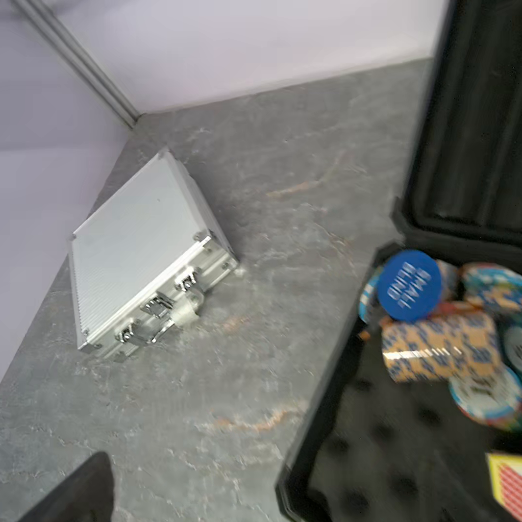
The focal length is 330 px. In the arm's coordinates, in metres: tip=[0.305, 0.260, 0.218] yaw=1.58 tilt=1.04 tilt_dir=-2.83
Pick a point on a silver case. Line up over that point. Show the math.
Silver case: at (151, 239)
Going straight down, the gripper lands at: (378, 480)
Gap right in the picture: about -0.229 m
Gap up in the picture: about 0.243 m
Picture right, in the arm's axes = (cos(yaw), sin(yaw)) = (cos(1.58), sin(1.58)) = (-0.009, 1.000)
Picture up, in the arm's axes = (-sin(yaw), cos(yaw)) = (-1.000, -0.009)
Move = gap right * picture right + gap up * picture up = -0.229 * (-0.009, 1.000) + 0.243 * (-1.000, -0.009) = (-0.241, -0.231) m
Target = tip + move = (0.305, 0.260) + (-0.241, -0.231) = (0.064, 0.029) m
Distance to move = sqrt((-0.241)^2 + (-0.231)^2) = 0.334 m
Lined up before moving (within 0.02 m)? 0.334 >= 0.02, so no
